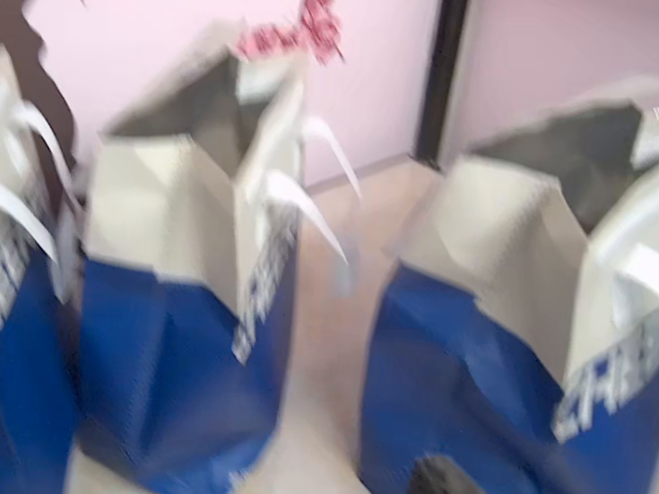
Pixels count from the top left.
### Roughly how far is point (253, 438) from point (83, 486) in the actual scene?
128 millimetres.

### How much distance separates the camera from point (433, 318)?
400 millimetres.

### please estimate depth for point (133, 351)
378 millimetres.

